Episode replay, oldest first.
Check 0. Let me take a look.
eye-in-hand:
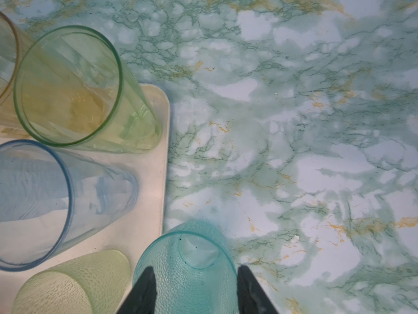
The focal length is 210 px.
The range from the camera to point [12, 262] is 126mm.
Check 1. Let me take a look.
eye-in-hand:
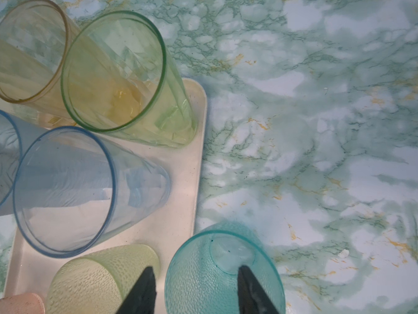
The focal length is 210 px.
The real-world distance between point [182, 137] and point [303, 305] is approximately 212mm.
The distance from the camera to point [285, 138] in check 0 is 276mm.
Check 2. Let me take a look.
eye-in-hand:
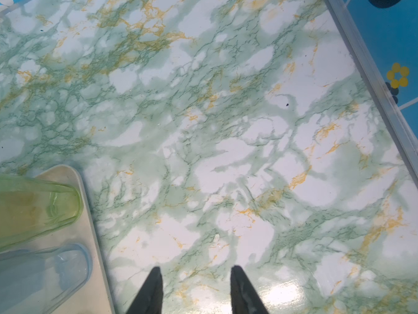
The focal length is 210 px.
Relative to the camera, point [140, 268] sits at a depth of 276mm.
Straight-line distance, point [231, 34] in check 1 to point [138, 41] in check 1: 164mm.
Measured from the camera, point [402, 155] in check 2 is 275mm away.
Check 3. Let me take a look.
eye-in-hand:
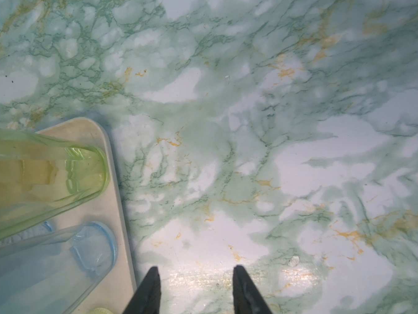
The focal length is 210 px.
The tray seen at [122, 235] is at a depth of 217mm.
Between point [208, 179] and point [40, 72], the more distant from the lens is point [40, 72].
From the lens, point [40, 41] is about 240mm away.
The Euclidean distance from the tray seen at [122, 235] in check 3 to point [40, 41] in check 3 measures 243mm.
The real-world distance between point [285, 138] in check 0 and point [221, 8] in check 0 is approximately 193mm.
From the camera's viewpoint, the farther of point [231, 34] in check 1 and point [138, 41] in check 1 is point [231, 34] in check 1.
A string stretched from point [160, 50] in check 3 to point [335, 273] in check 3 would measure 256mm.
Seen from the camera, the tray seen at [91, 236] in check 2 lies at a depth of 281mm.
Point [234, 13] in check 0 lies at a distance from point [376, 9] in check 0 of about 185mm.
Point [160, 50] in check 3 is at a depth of 216mm.
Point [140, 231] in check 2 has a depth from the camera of 283mm.
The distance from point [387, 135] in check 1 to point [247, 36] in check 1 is 194mm.
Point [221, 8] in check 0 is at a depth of 299mm.
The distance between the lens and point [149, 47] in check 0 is 293mm.
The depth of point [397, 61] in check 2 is 298mm.
